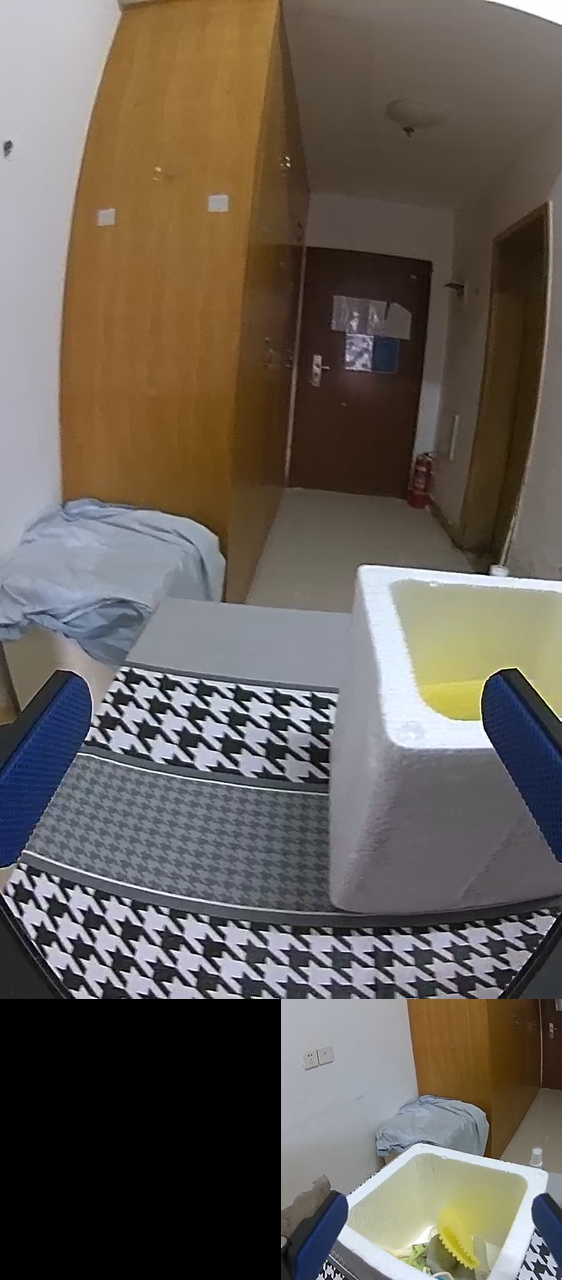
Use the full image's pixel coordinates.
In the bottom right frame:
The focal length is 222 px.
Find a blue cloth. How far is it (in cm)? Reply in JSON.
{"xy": [432, 1122], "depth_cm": 133.3}
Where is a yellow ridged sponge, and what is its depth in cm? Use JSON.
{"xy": [457, 1242], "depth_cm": 21.4}
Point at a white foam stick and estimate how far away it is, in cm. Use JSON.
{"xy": [480, 1249], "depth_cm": 28.7}
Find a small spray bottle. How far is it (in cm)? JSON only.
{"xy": [535, 1157], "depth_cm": 32.0}
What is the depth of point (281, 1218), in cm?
86.2
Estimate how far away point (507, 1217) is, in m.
0.25
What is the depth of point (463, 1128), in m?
1.29
